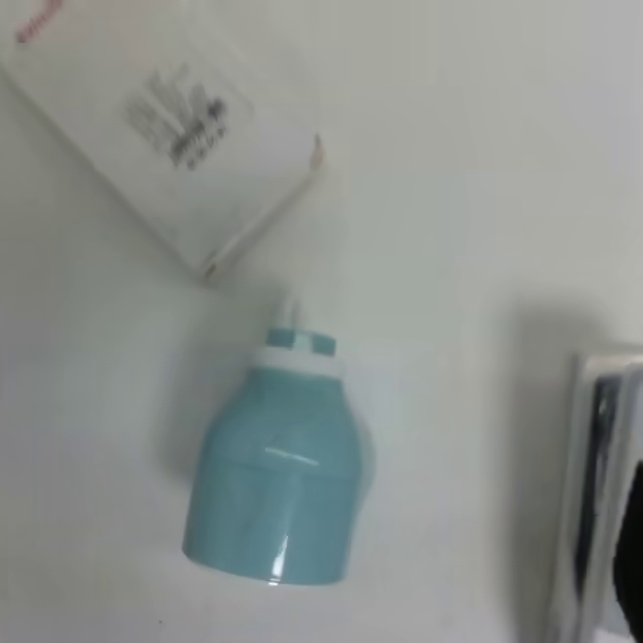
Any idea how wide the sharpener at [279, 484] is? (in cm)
About 5.6 cm.
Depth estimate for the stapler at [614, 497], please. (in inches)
About 10.7 in.
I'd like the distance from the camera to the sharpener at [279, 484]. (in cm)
About 27.0 cm.
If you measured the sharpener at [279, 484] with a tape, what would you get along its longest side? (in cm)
About 8.9 cm.
